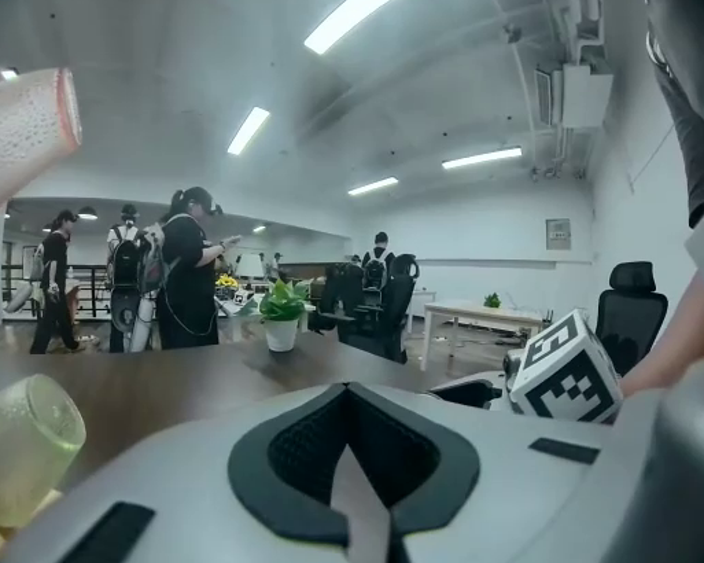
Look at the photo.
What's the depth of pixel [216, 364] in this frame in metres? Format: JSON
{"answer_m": 0.44}

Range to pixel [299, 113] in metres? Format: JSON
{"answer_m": 2.82}

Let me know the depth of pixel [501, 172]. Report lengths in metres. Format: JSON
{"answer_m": 3.76}

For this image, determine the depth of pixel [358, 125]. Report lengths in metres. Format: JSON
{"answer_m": 3.09}

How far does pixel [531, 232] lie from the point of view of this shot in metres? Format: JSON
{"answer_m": 3.52}

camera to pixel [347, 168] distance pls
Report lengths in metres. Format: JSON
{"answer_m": 4.44}

